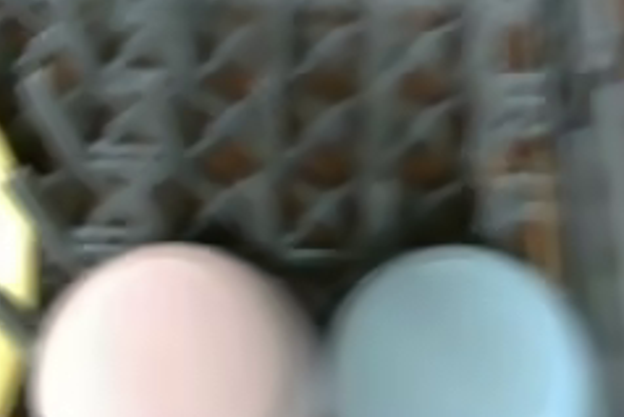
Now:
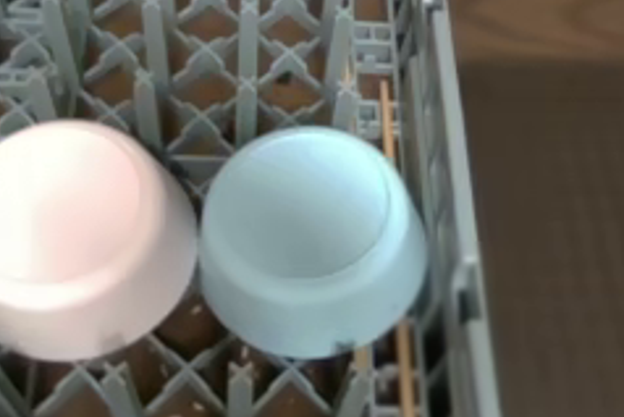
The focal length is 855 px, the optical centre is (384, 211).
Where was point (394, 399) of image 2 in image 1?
out of view
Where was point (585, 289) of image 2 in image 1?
out of view
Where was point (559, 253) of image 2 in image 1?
out of view
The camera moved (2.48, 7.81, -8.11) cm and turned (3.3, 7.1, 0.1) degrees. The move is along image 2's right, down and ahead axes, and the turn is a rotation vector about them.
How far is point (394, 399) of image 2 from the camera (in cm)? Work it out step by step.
Match in image 1: out of view, so can't triangulate
Depth ≈ 45.6 cm
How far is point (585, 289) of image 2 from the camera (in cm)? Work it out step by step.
Match in image 1: out of view, so can't triangulate
Depth ≈ 51.9 cm
